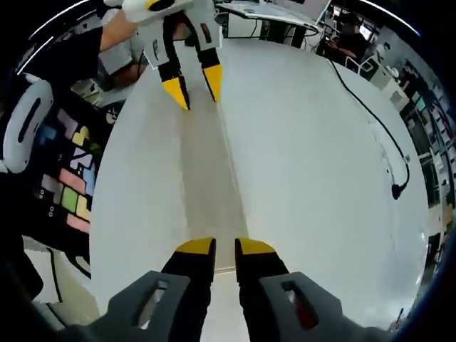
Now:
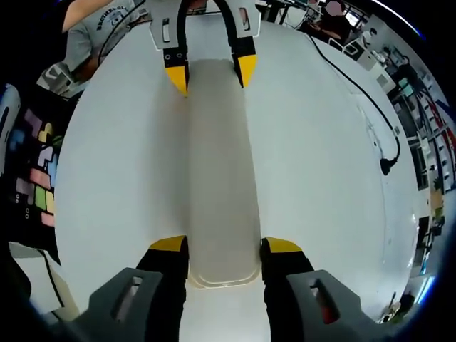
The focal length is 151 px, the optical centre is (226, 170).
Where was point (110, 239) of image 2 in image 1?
[161, 251]
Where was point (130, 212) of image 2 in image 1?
[187, 228]
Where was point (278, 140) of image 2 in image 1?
[311, 172]
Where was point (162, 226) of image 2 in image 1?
[219, 240]
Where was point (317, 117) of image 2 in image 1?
[340, 151]
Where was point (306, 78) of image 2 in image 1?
[332, 112]
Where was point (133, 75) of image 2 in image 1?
hidden
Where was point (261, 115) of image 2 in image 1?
[298, 151]
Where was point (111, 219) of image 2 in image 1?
[166, 233]
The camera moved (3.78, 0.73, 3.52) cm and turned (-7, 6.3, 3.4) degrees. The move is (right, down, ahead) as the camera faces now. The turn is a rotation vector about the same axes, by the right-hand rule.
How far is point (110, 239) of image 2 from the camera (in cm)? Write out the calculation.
Same point in image 1: (161, 251)
Lens distortion: too large to triangulate
Depth ~ 11.1 cm
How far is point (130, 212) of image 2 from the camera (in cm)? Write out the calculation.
Same point in image 1: (187, 228)
Lens distortion: too large to triangulate
Depth ~ 12.3 cm
